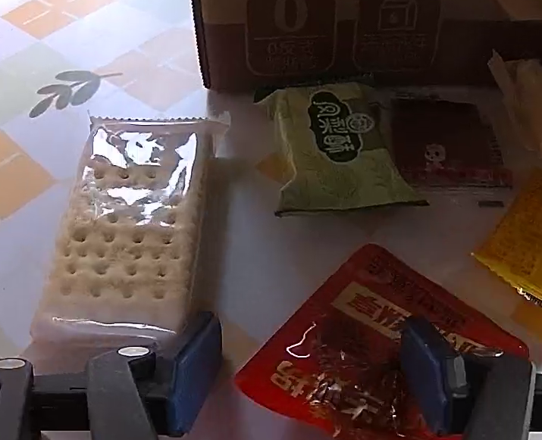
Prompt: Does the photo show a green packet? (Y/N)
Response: Y.

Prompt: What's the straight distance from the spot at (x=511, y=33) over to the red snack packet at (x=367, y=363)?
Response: The distance is about 16.1 centimetres.

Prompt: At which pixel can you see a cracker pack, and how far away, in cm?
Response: (x=128, y=235), 17.6 centimetres

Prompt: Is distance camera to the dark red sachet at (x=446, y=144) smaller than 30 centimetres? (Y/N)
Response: Y.

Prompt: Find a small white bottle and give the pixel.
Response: I can't tell, because I don't see any small white bottle.

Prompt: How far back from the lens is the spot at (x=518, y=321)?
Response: Around 17.2 centimetres.

